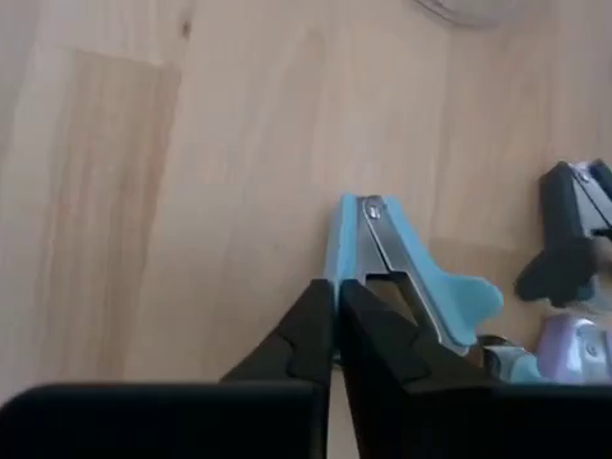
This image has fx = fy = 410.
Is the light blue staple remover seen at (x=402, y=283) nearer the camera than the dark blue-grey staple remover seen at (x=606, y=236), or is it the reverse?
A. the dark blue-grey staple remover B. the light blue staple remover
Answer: B.
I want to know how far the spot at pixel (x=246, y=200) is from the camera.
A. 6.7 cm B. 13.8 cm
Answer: B.
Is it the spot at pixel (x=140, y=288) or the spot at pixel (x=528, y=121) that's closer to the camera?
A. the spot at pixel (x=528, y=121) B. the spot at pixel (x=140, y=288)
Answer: B.
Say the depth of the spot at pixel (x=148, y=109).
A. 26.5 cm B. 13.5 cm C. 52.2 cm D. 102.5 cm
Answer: B.
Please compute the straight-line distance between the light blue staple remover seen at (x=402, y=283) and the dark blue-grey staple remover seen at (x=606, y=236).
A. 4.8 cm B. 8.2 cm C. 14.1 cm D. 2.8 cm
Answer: B.
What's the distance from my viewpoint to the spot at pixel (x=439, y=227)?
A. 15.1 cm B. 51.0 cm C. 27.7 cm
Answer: A.
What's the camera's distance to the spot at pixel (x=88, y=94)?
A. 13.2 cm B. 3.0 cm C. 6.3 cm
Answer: A.
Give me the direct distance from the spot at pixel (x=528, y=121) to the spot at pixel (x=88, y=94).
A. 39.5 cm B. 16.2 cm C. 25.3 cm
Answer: B.
